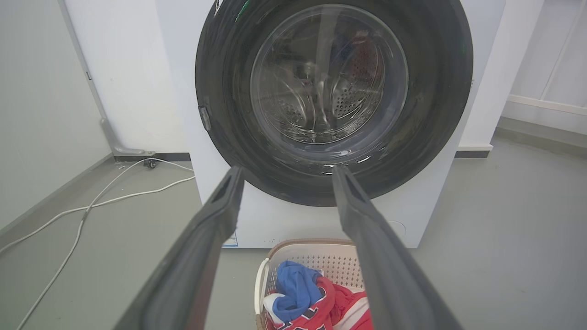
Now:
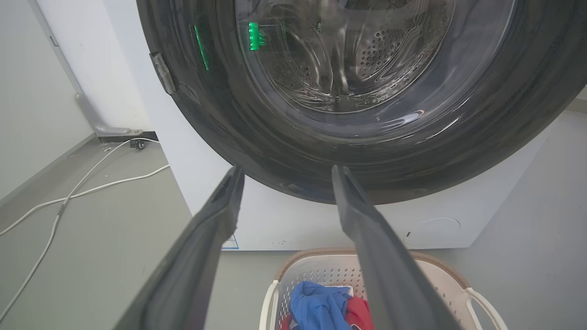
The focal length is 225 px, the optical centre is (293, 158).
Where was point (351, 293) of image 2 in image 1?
[322, 274]
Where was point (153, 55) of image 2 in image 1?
[201, 108]
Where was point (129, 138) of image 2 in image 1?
[142, 158]
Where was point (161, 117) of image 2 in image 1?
[196, 144]
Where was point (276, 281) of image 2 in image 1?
[267, 259]
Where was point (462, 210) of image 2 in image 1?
[404, 215]
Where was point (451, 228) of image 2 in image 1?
[399, 231]
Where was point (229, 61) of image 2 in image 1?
[245, 112]
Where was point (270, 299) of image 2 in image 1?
[262, 271]
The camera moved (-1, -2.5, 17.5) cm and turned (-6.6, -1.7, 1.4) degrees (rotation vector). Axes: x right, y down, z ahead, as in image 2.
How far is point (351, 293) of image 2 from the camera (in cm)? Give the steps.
In image 1: (322, 274)
Lens distortion: small
Without the rotation = (322, 274) rotated by (6.6, 1.7, -1.4) degrees = (330, 243)
Shift in y = 243 − 293 = -50 px
Pixels from centre = 243 − 158 = 85 px
Depth = (focal length × move down − pixels from centre × move ahead) / shift = (225 × (-2.5) − 85 × 17.5) / (-50) = (-562.5 − 1487.5) / (-50) = -2050 / (-50) = 41.0 cm
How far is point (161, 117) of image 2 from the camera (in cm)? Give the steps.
In image 1: (196, 144)
Lens distortion: small
Without the rotation = (196, 144) rotated by (6.6, 1.7, -1.4) degrees = (202, 120)
Shift in x = 202 − 161 = 41 px
Pixels from centre = 202 − 293 = -91 px
Depth = (focal length × move right − pixels from centre × move ahead) / shift = (225 × (-1) − (-91) × 17.5) / 41 = (-225 − (-1592.5)) / 41 = 1367.5 / 41 = 33.4 cm
